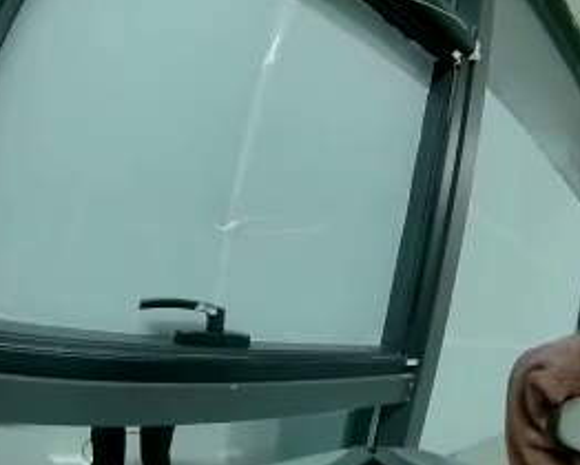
<question>Of the two, the point at (563, 180) and the point at (468, 191), which is closest to the camera?</question>
<answer>point at (468, 191)</answer>
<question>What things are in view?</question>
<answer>A dark-framed window with a handle, a brownish-pink fuzzy item at the right edge, and two dark leg-like shapes at the bottom are in view.</answer>
<question>Which is farther out, the cloth located at (541, 386) or the point at (554, 251)?</question>
<answer>point at (554, 251)</answer>
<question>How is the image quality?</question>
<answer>Soft and slightly blurry, with a greenish tint.</answer>
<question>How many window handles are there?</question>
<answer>There is one window handle.</answer>
